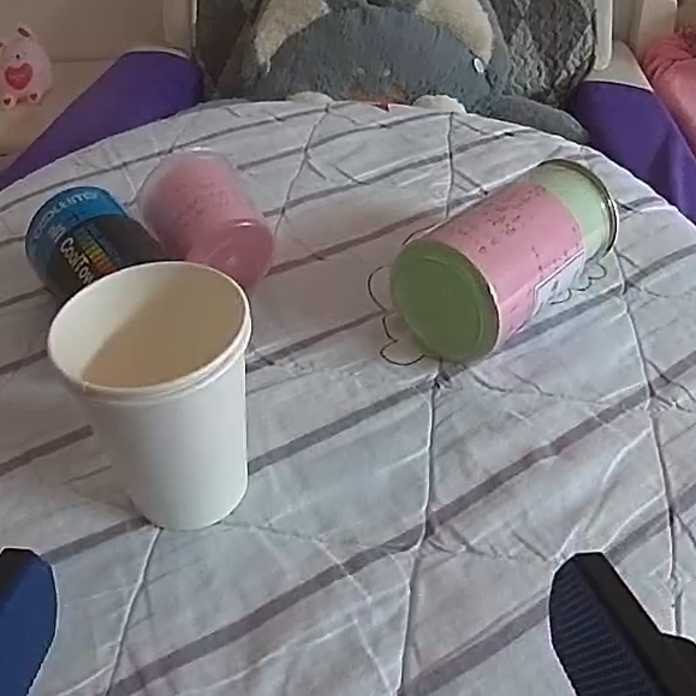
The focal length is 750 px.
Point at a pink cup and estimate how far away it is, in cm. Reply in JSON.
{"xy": [195, 203], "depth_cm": 39.7}
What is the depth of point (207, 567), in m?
0.288
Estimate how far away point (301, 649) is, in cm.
25.7
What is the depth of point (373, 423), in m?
0.342
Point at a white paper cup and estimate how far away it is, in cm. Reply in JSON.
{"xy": [148, 344], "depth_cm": 27.5}
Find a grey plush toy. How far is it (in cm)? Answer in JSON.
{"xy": [429, 46], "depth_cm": 99.9}
